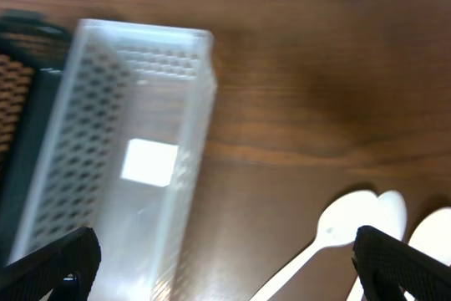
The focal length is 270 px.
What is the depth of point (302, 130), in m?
0.28
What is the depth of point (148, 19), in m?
0.33
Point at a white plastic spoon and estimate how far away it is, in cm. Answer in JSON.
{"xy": [436, 239], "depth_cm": 24.6}
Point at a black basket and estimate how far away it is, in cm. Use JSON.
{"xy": [12, 63], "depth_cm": 30.3}
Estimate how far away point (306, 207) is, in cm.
27.0
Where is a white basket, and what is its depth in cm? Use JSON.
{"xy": [113, 185], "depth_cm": 30.8}
